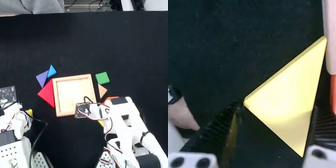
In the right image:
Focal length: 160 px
Tell me how far into the scene the surface at (219, 92) sits, measured from the camera.
A. 0.052 m
B. 0.118 m
C. 0.078 m
B
am i right that the surface at (265, 67) is further from camera than the surface at (258, 121)
A. No
B. Yes
A
Give an estimate of the distance between the yellow triangle at (287, 101) and the surface at (285, 32).
A. 0.024 m
B. 0.034 m
C. 0.049 m
C
which of the yellow triangle at (287, 101) and the surface at (285, 32) does the camera see from farther away
A. the surface at (285, 32)
B. the yellow triangle at (287, 101)
B
What's the distance between the surface at (251, 64) and the surface at (188, 161)?
A. 0.029 m
B. 0.006 m
C. 0.014 m
D. 0.061 m
D
What depth would a depth sensor at the camera report for the surface at (251, 64)?
A. 0.101 m
B. 0.210 m
C. 0.910 m
D. 0.437 m
A
